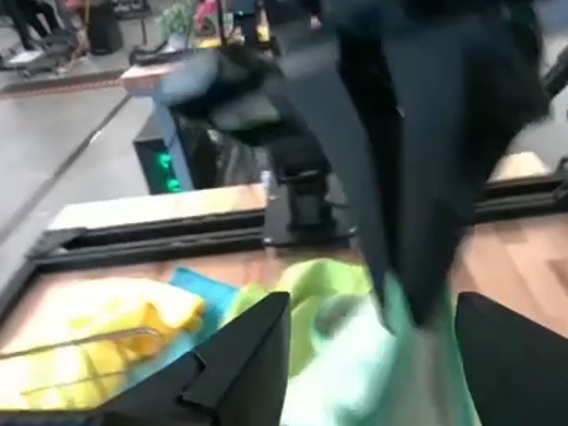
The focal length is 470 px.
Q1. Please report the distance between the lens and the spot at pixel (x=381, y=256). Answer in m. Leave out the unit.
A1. 0.14

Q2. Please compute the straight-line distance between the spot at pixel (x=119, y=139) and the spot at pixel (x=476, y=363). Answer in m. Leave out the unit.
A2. 3.79

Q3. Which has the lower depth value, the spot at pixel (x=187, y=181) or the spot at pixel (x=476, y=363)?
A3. spot at pixel (x=476, y=363)

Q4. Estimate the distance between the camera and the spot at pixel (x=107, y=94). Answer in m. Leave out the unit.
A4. 4.66

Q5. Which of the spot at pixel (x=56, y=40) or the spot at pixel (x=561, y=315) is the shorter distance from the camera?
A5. spot at pixel (x=561, y=315)

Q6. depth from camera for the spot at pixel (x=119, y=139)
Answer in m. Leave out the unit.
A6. 3.63

